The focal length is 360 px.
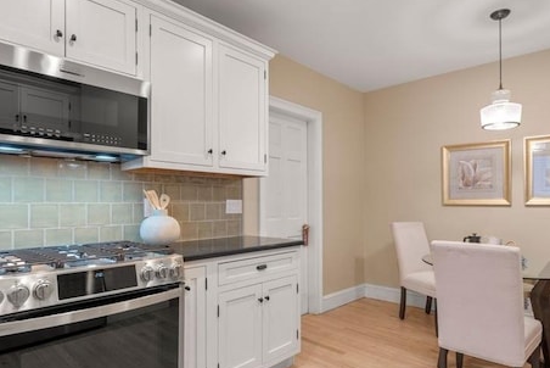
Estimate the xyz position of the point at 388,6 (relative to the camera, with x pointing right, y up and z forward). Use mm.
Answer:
(833, 1281, 2656)

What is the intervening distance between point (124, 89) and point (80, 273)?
1022 mm

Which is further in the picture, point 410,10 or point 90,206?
point 410,10

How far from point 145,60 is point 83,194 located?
0.85m

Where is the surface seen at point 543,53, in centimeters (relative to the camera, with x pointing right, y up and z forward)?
(252, 122, 332)

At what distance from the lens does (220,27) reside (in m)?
2.45

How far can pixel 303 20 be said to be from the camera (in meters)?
2.87

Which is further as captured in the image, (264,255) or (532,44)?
(532,44)

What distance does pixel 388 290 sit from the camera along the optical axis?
167 inches

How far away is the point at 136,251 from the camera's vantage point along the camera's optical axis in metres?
1.80

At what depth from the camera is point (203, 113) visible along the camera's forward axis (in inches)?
93.5

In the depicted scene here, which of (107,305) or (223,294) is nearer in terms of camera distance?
(107,305)

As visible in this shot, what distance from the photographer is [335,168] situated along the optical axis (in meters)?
4.17

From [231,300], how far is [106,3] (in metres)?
1.76

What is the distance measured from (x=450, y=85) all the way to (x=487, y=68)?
37 cm

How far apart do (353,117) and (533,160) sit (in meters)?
1.99

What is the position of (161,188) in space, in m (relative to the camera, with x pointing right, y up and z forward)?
(-0.78, -0.04, 2.50)

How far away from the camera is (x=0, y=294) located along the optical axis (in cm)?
127

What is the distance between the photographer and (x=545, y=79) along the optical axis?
3.30 metres

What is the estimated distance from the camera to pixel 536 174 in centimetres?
330

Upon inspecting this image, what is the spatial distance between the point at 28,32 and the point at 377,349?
310 centimetres

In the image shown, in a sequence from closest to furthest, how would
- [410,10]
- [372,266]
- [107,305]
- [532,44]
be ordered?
1. [107,305]
2. [410,10]
3. [532,44]
4. [372,266]

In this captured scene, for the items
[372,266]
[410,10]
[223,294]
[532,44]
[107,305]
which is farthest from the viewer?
[372,266]
